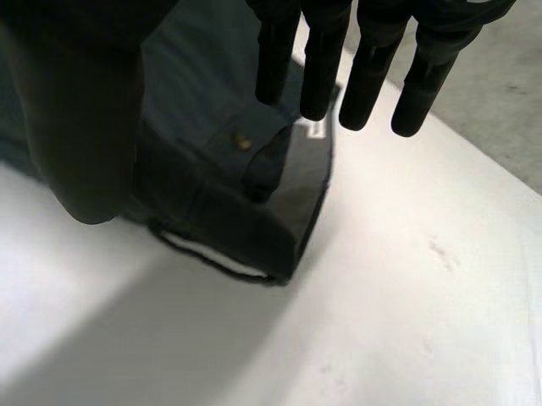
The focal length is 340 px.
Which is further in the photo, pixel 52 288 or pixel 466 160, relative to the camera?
pixel 466 160

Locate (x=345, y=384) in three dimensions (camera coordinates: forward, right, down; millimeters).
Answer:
(202, 47, 112)

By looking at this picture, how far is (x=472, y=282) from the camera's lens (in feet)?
1.072

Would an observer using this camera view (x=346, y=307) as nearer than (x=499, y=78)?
Yes

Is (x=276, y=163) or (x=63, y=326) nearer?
(x=63, y=326)

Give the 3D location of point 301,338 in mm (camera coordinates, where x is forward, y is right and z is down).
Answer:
(210, 21, 87)

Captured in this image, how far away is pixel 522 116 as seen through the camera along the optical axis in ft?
1.856

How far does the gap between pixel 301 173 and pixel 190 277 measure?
15.5cm

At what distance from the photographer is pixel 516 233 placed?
1.455 feet

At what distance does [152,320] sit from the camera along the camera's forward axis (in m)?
0.180

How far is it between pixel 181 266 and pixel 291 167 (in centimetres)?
15.1

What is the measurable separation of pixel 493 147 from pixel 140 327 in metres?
0.671

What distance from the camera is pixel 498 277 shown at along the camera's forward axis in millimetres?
352

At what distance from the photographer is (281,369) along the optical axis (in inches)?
7.55

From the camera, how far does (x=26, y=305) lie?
0.522 ft

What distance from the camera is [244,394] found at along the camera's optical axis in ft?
0.574

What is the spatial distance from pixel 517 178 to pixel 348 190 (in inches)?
18.36
